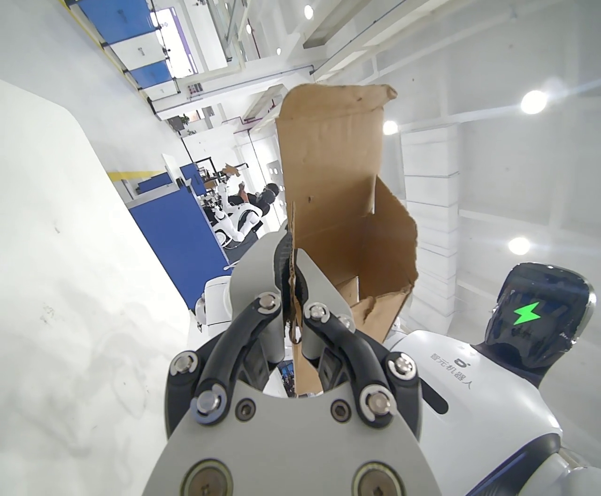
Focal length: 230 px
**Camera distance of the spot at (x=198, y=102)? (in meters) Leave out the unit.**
5.275

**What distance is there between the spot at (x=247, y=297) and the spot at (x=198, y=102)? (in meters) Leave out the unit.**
6.738

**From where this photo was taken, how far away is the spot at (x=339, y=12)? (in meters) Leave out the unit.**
3.610

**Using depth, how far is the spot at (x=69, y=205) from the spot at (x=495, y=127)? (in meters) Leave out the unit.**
4.253

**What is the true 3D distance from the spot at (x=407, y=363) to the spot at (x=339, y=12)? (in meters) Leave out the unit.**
5.560

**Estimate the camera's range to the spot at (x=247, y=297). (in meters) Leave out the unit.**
0.098

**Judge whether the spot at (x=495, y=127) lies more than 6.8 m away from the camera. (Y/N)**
N.

